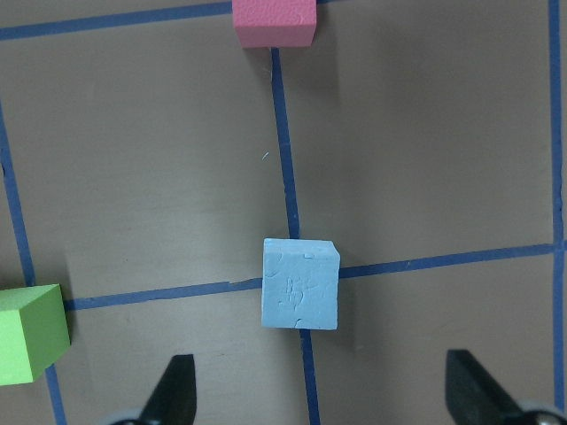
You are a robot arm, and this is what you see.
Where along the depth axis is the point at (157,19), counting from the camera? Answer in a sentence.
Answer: The camera is 343mm from the point at (157,19).
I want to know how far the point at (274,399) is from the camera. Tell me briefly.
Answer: Depth: 410mm.
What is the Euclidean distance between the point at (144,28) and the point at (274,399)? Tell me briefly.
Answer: Estimated: 361mm.
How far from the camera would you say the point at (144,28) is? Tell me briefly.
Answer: 344mm.
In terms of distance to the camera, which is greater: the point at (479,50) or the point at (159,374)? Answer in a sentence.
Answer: The farther one is the point at (159,374).
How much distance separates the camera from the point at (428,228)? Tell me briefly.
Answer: Somewhere near 380mm.
